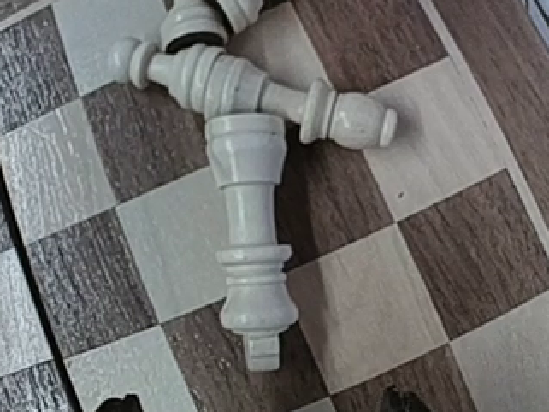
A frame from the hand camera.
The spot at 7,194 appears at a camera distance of 14.3 cm.
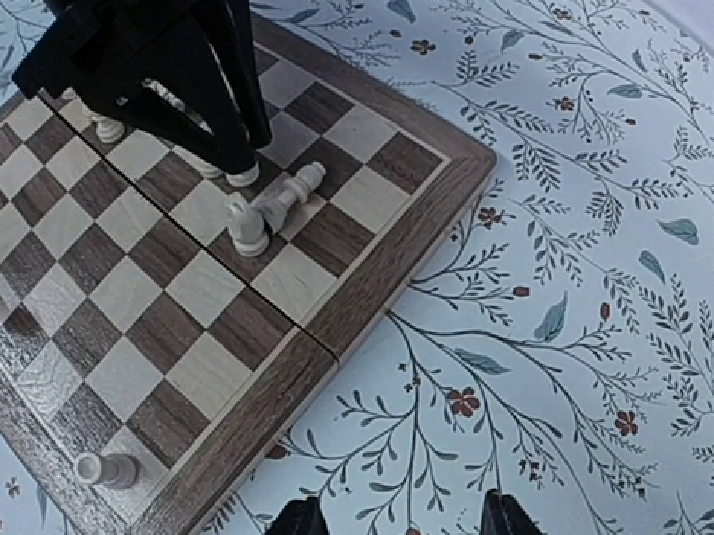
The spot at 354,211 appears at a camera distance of 25.9 cm.
